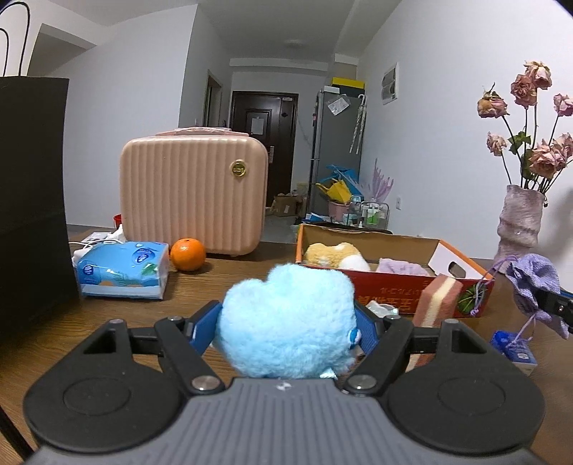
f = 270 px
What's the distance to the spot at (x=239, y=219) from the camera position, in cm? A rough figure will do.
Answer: Roughly 50 centimetres.
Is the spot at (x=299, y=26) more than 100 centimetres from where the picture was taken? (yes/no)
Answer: Yes.
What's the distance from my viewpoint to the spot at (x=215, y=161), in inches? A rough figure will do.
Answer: Approximately 18 inches.
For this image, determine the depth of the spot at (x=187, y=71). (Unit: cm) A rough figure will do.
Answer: Approximately 229 centimetres.
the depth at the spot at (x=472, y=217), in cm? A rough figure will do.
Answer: The camera is 101 centimetres from the spot at (x=472, y=217).
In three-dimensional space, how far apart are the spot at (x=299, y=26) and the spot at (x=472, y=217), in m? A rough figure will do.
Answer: They're about 3.12 metres apart.
